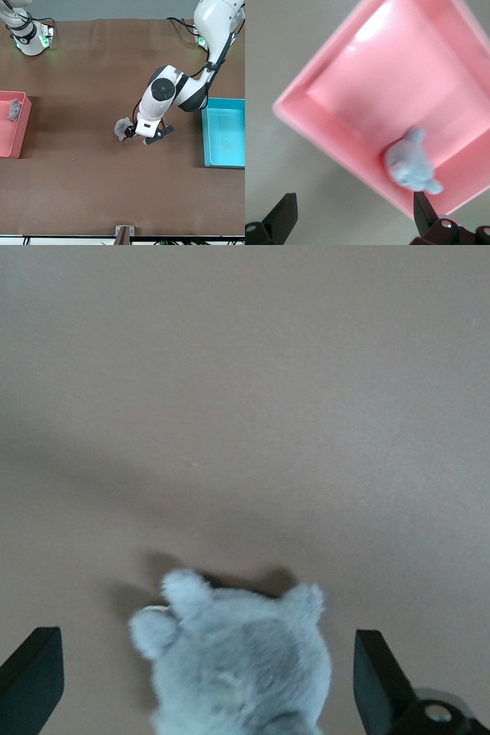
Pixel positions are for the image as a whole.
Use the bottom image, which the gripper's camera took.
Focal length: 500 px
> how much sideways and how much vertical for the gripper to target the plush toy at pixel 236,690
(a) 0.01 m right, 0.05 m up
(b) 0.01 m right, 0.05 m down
(b) 0.01 m right, 0.05 m down
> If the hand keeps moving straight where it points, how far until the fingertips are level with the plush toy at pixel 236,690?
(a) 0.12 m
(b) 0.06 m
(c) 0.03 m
(b) 0.06 m
